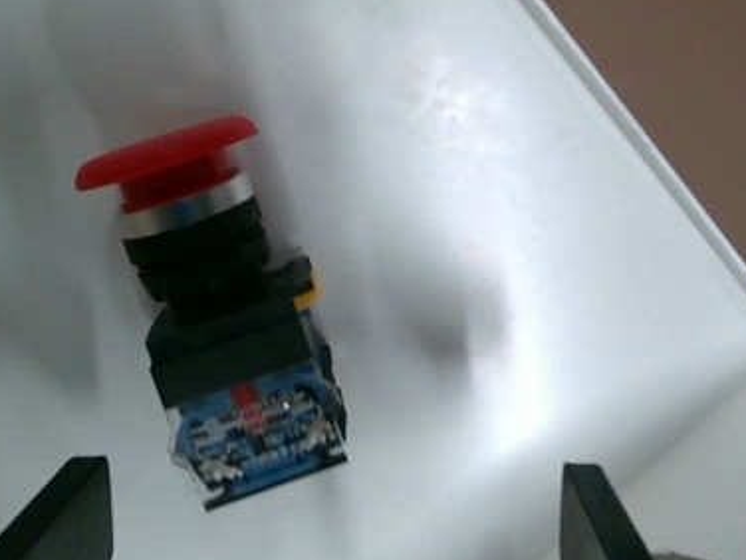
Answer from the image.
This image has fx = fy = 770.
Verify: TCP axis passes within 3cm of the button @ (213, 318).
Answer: no
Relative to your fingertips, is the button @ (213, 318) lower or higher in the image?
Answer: higher
